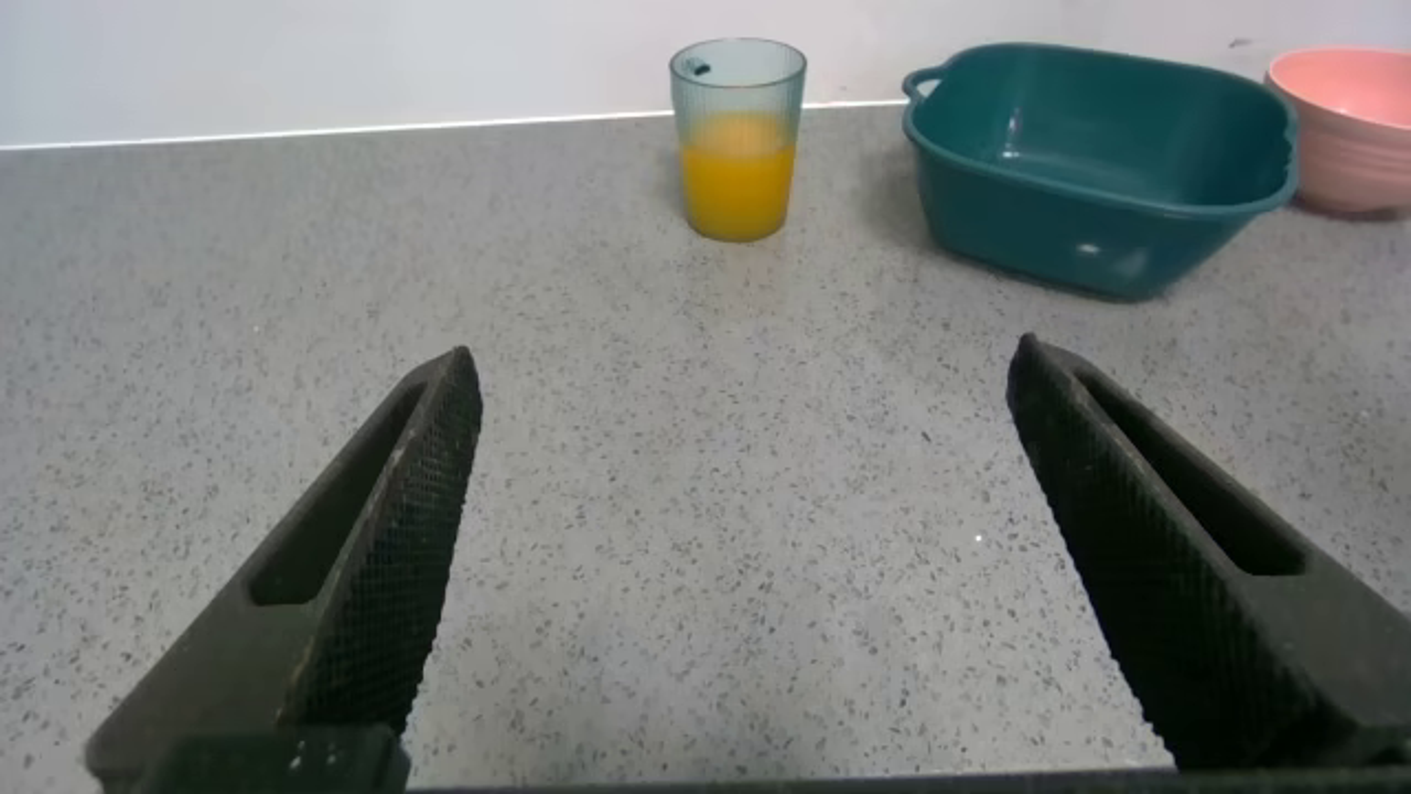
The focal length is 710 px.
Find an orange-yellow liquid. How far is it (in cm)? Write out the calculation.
Pixel: (737, 153)
Opposite edges: (738, 113), (738, 241)
Apparent size = 241 - 113 = 128 px
True size ~ 8.4 cm
Depth = focal length * true size / apparent size = 710 * 8.4 / 128 = 46.6 cm
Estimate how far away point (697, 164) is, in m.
0.456
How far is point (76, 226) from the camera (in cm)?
53.3
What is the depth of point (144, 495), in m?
0.344
